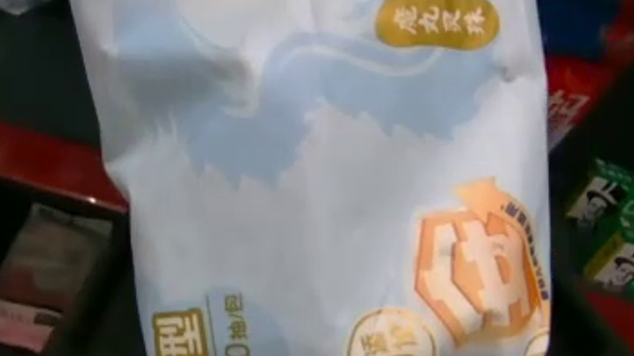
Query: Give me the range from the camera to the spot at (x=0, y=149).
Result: 0.394 m
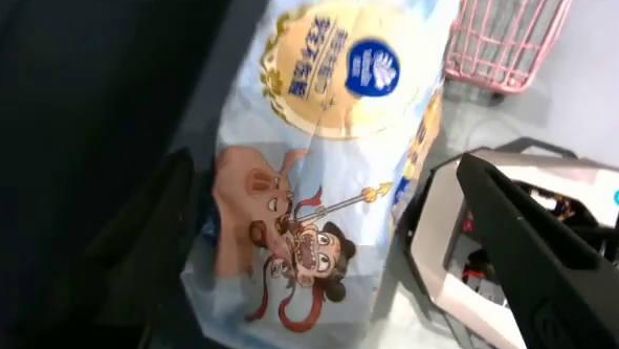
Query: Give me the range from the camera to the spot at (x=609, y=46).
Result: 1.151 m
